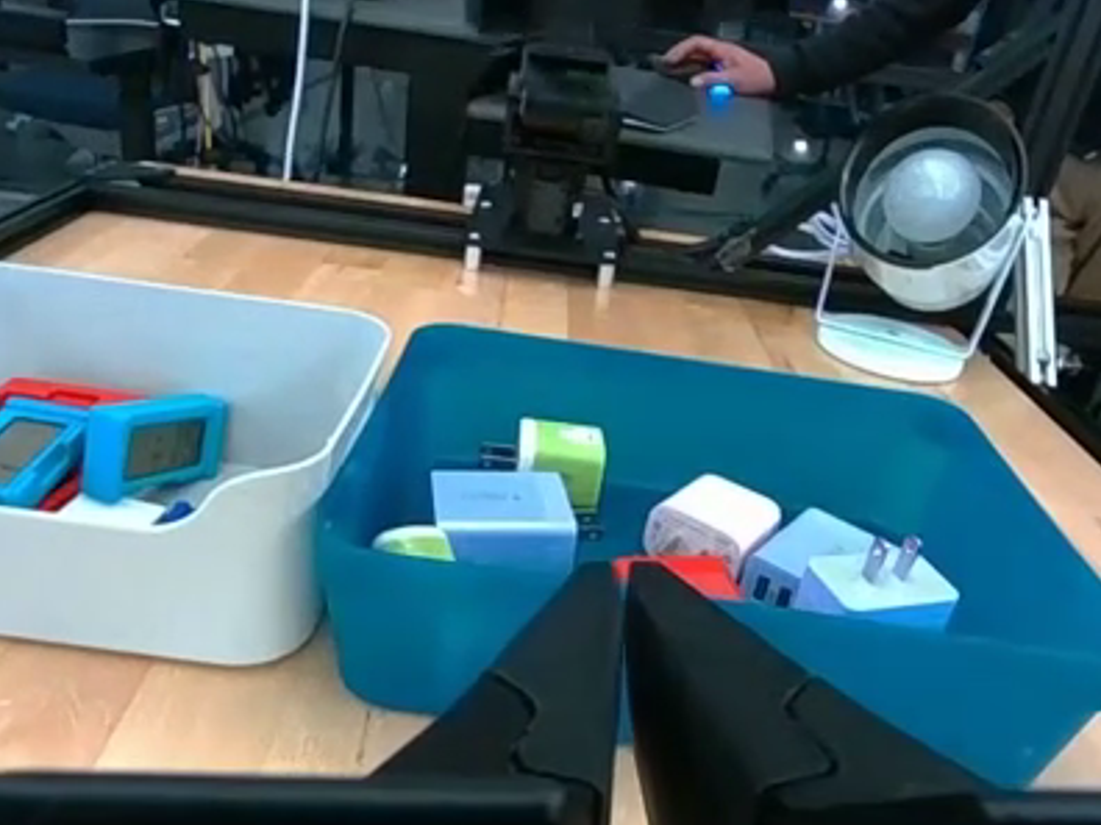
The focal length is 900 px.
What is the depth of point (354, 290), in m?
0.636
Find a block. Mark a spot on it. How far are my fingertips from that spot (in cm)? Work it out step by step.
Where the fingertips would meet: pixel (614, 599), depth ~ 11.0 cm
Block: pixel (507, 520), depth ~ 34.8 cm
Ahead = object depth - fingertip depth = 34.8 - 11.0 = 23.8 cm
Right of the fingertips ~ -1.9 cm
Down from the fingertips ~ 1.1 cm
Straight-line distance = sqrt(ahead**2 + right**2 + down**2) = sqrt(23.8**2 + (-1.9)**2 + 1.1**2) = 23.9 cm
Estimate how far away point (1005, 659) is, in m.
0.260
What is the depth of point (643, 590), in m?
0.096
